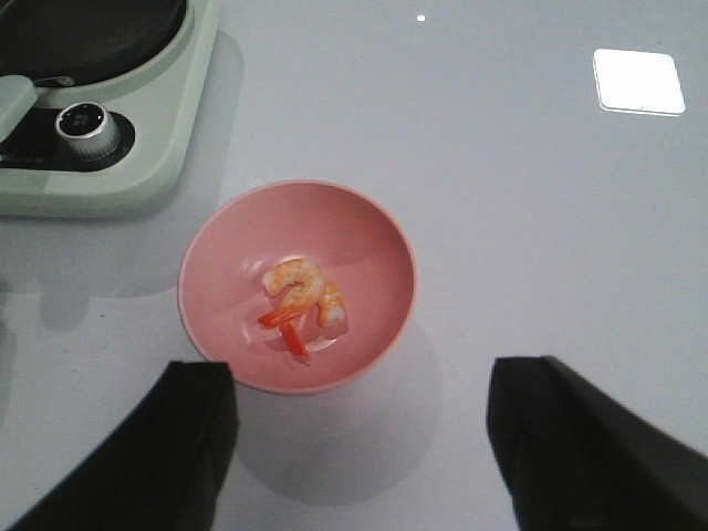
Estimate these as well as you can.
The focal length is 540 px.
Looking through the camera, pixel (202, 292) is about 12.5 inches away.
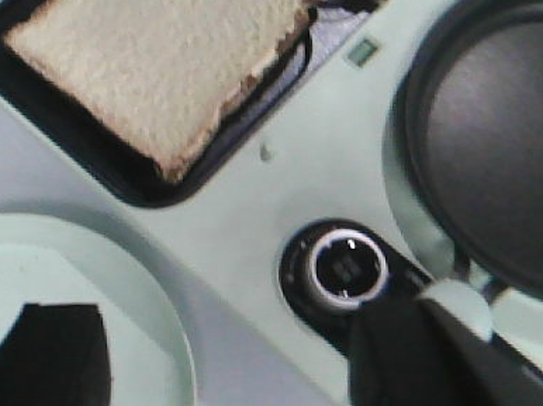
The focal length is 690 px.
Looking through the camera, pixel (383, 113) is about 12.6 inches away.
